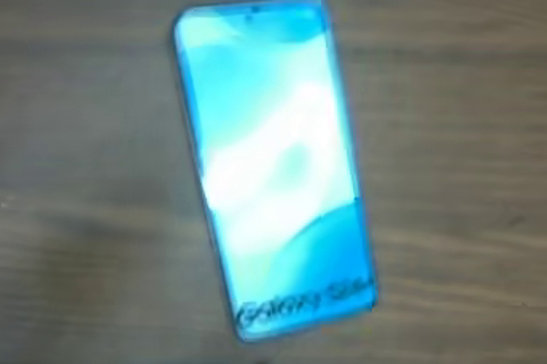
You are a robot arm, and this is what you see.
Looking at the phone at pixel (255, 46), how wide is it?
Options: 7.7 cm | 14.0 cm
7.7 cm
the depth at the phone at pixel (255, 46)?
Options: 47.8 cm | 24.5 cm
24.5 cm
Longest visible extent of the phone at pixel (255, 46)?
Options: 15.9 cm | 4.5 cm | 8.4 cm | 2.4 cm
15.9 cm
